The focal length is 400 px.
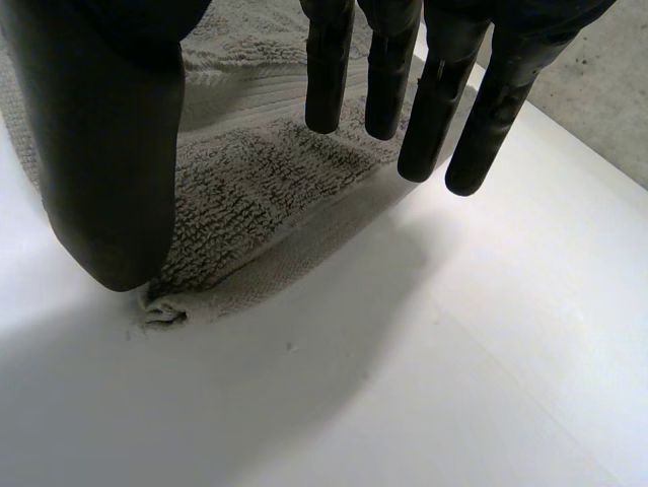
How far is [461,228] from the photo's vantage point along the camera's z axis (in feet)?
0.657

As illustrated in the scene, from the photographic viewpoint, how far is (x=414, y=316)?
147 millimetres

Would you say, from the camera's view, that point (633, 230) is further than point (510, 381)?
Yes

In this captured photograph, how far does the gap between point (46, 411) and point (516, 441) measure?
0.135 metres

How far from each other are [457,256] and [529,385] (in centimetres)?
6.0

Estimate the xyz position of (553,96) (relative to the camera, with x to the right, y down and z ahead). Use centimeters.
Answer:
(32.7, -21.0, 56.8)

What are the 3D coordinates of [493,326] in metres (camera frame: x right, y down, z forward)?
(0.069, 0.034, 0.163)

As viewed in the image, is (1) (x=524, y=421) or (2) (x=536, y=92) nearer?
(1) (x=524, y=421)

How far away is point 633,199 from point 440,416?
46.5 centimetres

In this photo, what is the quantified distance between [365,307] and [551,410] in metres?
0.080

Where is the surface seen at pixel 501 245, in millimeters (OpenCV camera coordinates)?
(92, 1, 207)

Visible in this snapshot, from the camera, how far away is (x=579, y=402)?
0.516 ft

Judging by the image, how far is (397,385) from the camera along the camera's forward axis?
0.125 metres

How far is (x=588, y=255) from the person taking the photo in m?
0.258

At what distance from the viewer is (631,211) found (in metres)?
0.410

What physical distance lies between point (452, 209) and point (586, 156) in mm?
407

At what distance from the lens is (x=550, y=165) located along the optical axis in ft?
1.273

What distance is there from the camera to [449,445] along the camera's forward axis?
0.120 metres

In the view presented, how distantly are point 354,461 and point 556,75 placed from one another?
0.627 metres

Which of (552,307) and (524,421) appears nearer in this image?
(524,421)

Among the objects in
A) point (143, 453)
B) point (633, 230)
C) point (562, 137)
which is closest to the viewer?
point (143, 453)

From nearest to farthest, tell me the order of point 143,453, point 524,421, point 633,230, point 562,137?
point 143,453 < point 524,421 < point 633,230 < point 562,137

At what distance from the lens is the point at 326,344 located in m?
0.123
